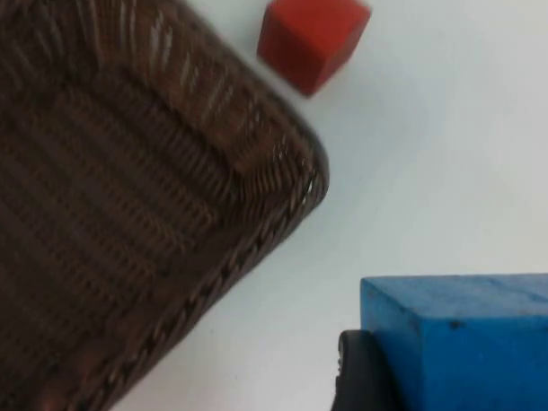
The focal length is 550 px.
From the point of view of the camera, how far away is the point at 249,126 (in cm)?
31.3

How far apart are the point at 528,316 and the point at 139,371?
0.199 meters

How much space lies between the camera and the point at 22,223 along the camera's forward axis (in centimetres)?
30.6

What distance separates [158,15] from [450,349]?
277 millimetres

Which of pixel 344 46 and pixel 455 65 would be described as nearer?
pixel 344 46

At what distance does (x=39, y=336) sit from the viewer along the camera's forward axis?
0.941 ft

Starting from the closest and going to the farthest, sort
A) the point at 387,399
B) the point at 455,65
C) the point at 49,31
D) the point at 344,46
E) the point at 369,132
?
the point at 387,399
the point at 49,31
the point at 344,46
the point at 369,132
the point at 455,65

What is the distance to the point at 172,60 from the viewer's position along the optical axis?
0.323m

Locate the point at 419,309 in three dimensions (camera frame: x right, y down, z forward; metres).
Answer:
(0.023, 0.017, 0.089)

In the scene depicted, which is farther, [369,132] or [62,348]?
[369,132]

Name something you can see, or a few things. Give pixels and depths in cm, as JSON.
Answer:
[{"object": "blue cube", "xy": [472, 346], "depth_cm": 8.1}]

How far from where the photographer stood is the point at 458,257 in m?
0.357

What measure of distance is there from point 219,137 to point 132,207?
66 millimetres

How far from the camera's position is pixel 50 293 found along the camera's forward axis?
296 millimetres

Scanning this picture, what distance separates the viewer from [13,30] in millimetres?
296

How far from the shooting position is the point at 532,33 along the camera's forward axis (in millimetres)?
436

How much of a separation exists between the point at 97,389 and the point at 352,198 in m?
0.195

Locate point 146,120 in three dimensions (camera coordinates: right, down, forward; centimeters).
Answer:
(-7.8, -5.2, 34.0)
